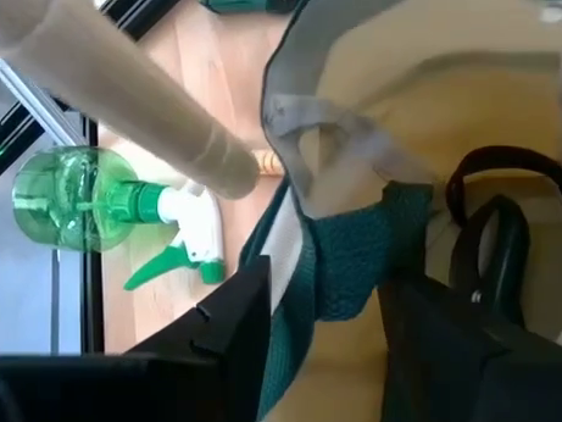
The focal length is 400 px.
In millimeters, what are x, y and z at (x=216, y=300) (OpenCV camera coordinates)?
(-12, 17, 77)

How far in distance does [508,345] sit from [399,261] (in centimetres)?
3.8

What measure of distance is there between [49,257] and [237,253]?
232.7 centimetres

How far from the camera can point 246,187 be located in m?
0.111

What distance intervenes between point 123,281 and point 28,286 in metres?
2.362

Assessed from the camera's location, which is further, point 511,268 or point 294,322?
point 511,268

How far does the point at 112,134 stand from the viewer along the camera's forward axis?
42.5cm

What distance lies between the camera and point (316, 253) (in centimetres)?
9.0

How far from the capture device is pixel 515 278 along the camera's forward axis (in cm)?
16.7

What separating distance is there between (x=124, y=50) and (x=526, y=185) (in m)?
0.174

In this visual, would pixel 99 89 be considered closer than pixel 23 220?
Yes

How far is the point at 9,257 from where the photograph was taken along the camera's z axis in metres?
2.517

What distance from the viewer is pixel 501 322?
0.225 ft

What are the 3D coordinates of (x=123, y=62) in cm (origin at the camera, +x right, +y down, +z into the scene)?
(-2.8, -2.6, 7.0)

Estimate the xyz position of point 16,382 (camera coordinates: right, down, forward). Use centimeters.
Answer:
(-2.3, 1.5, 3.4)

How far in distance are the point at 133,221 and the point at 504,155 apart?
25.8 cm

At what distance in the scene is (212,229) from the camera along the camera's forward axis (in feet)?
0.921

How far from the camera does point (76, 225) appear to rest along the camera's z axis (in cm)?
31.1

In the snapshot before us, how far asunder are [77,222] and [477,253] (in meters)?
0.281

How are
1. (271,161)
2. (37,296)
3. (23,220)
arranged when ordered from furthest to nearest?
1. (37,296)
2. (23,220)
3. (271,161)

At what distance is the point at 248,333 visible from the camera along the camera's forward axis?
2.94 inches

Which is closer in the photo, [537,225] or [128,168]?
[537,225]

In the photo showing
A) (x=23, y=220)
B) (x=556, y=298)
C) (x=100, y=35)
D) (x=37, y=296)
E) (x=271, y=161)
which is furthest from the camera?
(x=37, y=296)
